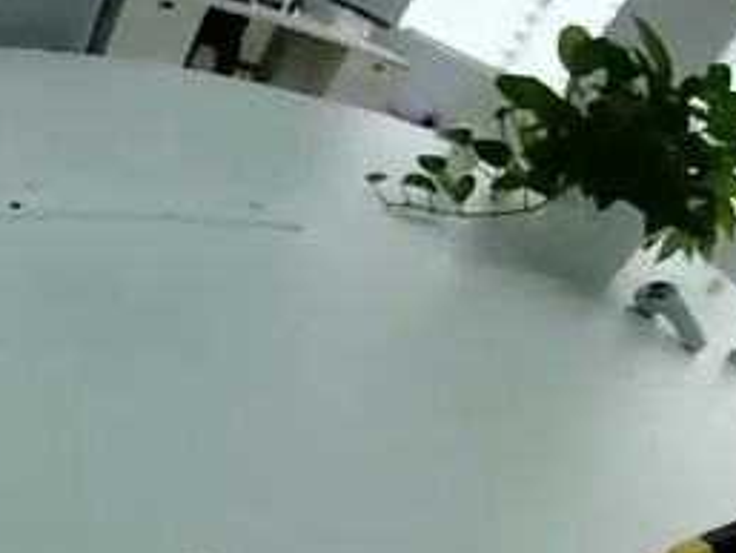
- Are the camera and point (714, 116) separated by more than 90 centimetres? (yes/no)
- No.
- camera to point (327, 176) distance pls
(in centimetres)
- The depth is 72.8 centimetres.
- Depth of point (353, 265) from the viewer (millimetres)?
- It's 525 millimetres away.
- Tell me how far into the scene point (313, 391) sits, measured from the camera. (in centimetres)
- I'd say 34.7 centimetres.
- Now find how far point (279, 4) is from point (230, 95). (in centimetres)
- Somewhere around 274.4 centimetres.
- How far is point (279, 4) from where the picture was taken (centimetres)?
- Point (279, 4) sits about 329.9 centimetres away.
